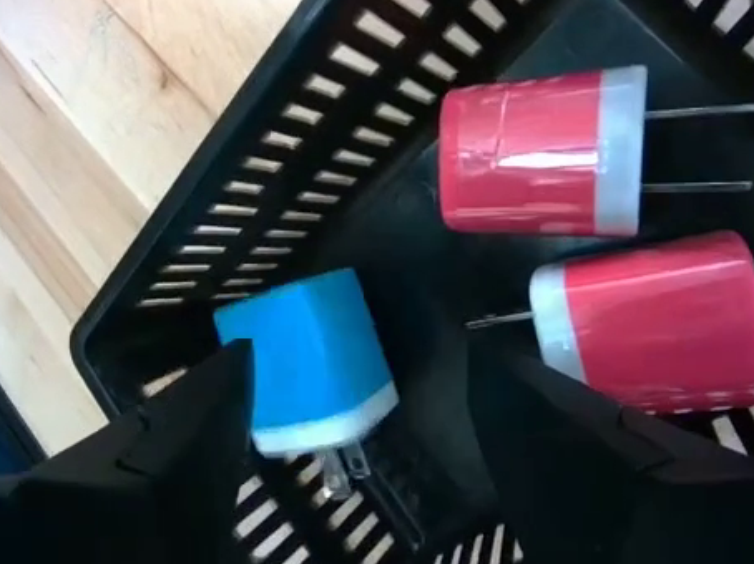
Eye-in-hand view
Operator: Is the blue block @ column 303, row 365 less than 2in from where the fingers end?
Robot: Yes
